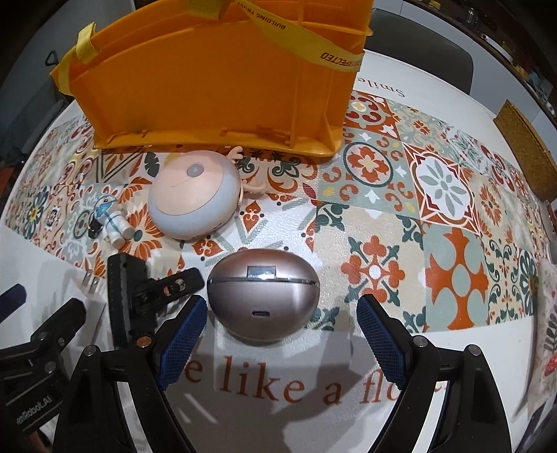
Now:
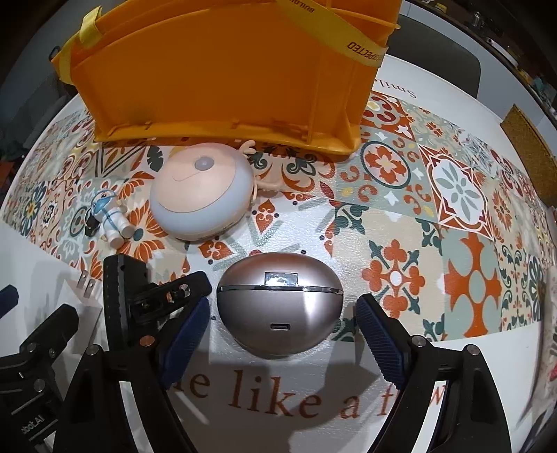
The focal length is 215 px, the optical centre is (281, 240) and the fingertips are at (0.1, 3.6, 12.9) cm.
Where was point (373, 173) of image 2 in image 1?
[354, 172]
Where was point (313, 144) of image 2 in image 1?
[296, 148]
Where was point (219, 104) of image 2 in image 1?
[209, 114]
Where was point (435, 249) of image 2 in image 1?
[416, 244]
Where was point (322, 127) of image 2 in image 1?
[305, 131]
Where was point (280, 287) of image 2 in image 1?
[262, 279]
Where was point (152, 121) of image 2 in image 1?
[148, 129]
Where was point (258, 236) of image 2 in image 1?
[245, 234]
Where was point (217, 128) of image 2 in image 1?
[208, 136]
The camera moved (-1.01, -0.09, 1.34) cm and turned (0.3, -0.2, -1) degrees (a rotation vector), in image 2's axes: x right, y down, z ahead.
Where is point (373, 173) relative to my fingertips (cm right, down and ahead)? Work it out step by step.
In image 1: (354, 172)
Lens distortion: too large to triangulate
Depth ~ 16.0 cm
Right of the camera ~ 7.5 cm
Down from the camera ~ -5.5 cm
Offset = (right, down, depth) - fingertips = (7.5, -5.5, 16.0) - (0.1, 3.6, 12.9) = (7.4, -9.1, 3.1) cm
Between the fingers? no
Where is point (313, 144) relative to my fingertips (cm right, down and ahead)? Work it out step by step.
In image 1: (296, 148)
Lens distortion: too large to triangulate
Depth ~ 14.7 cm
Right of the camera ~ 2.4 cm
Down from the camera ~ -7.1 cm
Offset = (right, down, depth) - fingertips = (2.4, -7.1, 14.7) - (0.1, 3.6, 12.9) = (2.3, -10.7, 1.8) cm
Between the fingers? no
